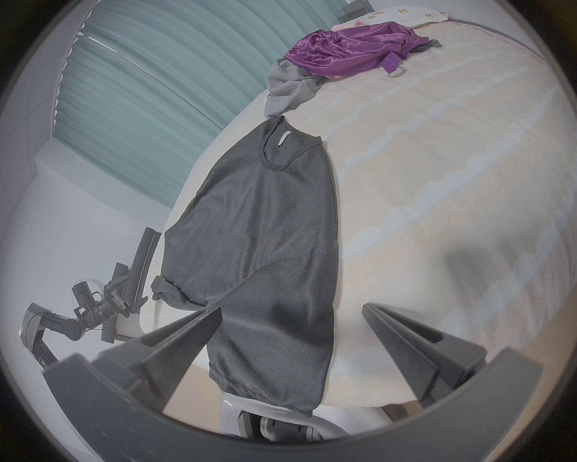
[request] Which one is less deep in the scene, point x=270, y=158 or point x=387, y=164?
[reply] point x=387, y=164
[request] Which one is more in the foreground, point x=239, y=117 or point x=219, y=189?
[reply] point x=219, y=189
[request] Let me know the depth of point x=324, y=315. Measure in centimetres. Just the number.
[reply] 9.7
[request] How far from the camera would you say point x=398, y=265 is in centimetres? Just the number.
[reply] 8.4
[request] How far away from the viewer does point x=238, y=199 sit in centimetres? Just the number.
[reply] 24.7
